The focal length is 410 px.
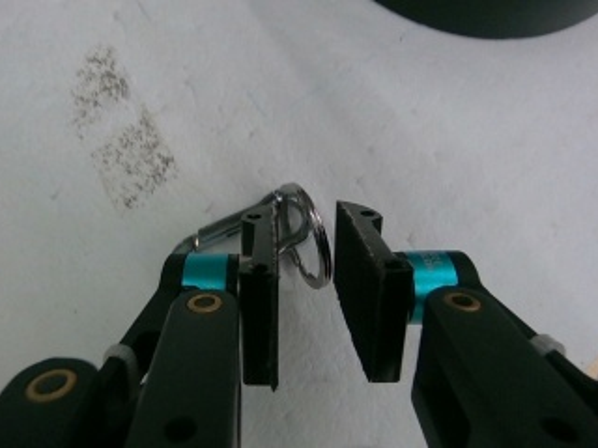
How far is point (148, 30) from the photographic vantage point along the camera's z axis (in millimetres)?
132

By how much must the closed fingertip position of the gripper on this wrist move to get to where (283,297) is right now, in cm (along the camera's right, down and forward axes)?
(-0.4, 1.6, 1.0)

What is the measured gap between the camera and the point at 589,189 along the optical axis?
14.6cm

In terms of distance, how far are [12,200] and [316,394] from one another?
109mm

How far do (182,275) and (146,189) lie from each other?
0.054 m

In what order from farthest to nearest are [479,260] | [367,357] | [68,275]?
[479,260] → [68,275] → [367,357]

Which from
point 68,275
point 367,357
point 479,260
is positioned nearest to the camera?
point 367,357

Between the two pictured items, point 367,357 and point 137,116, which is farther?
point 137,116

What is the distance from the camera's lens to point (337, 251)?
0.333 ft

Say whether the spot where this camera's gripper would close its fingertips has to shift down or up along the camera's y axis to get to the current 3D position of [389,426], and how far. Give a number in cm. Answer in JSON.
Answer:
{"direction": "down", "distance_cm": 5.3}

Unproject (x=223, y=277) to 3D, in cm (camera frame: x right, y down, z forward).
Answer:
(-1.5, 1.1, 8.0)

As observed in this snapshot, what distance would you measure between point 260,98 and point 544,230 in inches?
4.08

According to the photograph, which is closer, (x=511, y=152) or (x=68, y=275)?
(x=68, y=275)

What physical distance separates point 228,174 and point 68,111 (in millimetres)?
55

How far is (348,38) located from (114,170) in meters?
0.091

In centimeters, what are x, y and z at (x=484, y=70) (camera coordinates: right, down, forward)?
(6.5, -5.4, 14.8)

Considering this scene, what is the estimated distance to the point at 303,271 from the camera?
0.403 feet

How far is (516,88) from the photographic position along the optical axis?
0.488 ft

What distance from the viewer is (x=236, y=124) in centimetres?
13.1

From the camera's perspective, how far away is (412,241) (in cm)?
13.3

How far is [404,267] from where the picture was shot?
0.075 m

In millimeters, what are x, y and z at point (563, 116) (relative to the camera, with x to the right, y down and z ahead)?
(92, -38, 150)

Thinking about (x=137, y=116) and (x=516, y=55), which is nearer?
(x=137, y=116)

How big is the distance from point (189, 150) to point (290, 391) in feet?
0.262

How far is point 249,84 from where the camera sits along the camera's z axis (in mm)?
134

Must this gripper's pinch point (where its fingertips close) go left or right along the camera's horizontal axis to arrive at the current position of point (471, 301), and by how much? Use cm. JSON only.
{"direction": "right", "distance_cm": 2.9}

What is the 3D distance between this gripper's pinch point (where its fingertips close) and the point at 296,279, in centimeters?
1.5
